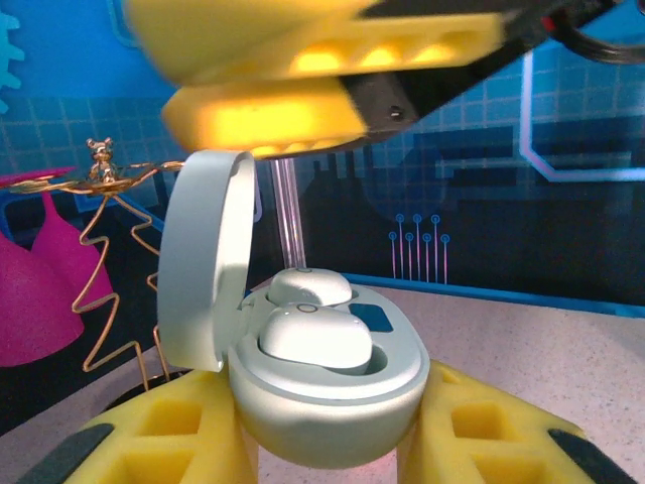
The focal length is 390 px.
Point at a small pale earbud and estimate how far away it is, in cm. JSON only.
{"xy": [330, 338], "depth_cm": 6.9}
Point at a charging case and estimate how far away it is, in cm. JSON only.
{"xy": [320, 417], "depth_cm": 6.1}
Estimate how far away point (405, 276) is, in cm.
83.9
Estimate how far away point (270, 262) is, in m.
0.927
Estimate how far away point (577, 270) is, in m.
0.666
